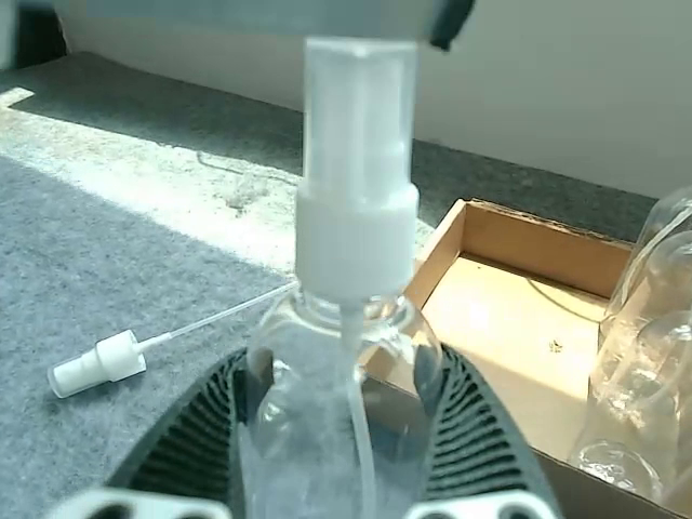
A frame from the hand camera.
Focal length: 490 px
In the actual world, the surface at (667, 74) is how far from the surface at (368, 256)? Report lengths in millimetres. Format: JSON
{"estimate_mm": 358}

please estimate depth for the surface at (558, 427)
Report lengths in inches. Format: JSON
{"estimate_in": 9.1}

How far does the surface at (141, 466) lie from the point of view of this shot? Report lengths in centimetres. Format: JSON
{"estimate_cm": 7.6}

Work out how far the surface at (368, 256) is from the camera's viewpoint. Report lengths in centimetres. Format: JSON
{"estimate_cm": 9.2}

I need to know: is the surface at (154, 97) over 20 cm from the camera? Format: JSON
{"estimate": true}

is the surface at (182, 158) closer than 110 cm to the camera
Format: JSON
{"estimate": true}

